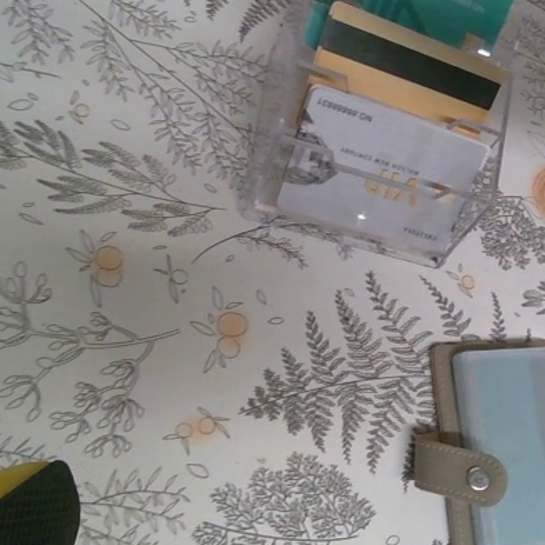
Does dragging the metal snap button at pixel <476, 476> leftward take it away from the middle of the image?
No.
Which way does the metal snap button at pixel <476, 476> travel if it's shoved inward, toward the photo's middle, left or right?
Left.
